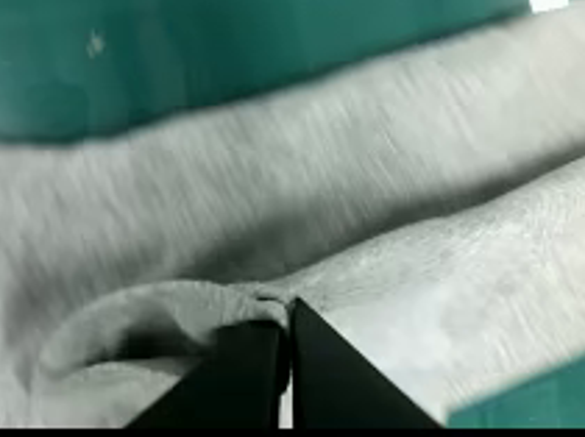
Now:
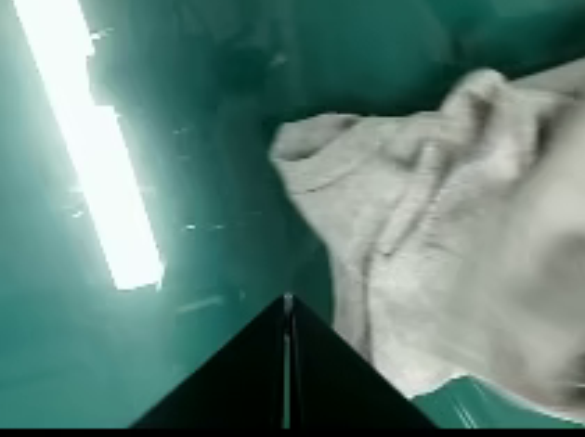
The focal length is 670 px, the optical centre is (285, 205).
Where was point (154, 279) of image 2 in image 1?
out of view
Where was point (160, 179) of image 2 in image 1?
out of view
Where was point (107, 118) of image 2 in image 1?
out of view
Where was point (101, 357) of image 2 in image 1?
out of view
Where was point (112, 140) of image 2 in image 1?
out of view
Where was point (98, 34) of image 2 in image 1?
out of view
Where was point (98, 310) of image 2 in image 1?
out of view
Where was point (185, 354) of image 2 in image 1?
out of view
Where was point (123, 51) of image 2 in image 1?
out of view
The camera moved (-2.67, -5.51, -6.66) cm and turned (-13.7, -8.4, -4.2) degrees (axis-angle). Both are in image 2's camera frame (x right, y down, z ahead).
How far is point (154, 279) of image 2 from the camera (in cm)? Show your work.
Same point in image 1: out of view, so can't triangulate
Depth by eye: about 33.1 cm
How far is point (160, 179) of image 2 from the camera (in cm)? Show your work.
Same point in image 1: out of view, so can't triangulate
Depth by eye: about 31.4 cm
